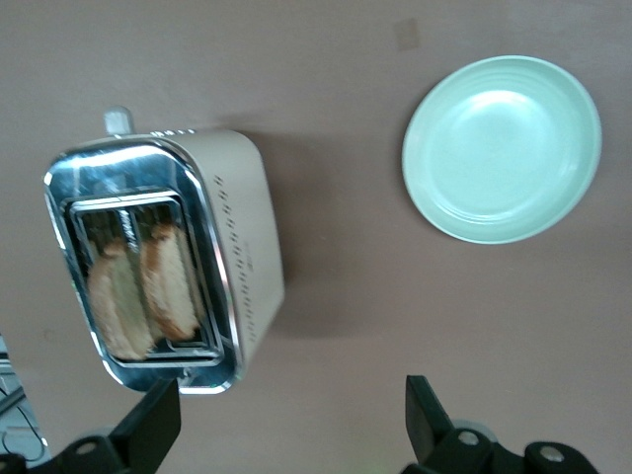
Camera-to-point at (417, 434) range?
0.132m
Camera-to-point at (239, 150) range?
0.403m
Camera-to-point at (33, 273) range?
0.584m
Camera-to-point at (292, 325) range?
0.543m
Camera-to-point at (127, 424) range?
0.116m
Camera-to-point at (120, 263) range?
0.322m
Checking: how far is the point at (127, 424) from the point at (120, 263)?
0.237m
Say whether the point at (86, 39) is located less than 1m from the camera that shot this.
Yep
